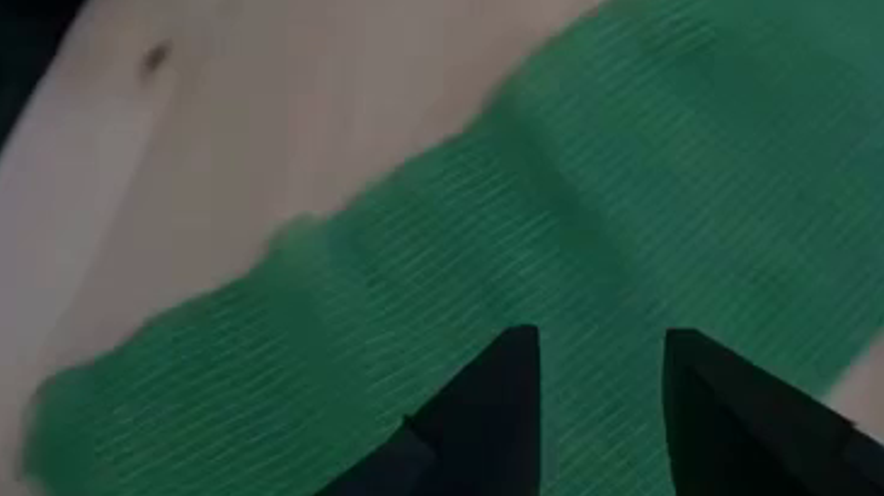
how far till the fingertips are even with the green fabric near 727,170
Answer: 79 millimetres
Alignment to the green fabric near 727,170, two components please: lateral and vertical.
Answer: 36 millimetres to the right, 3 millimetres up
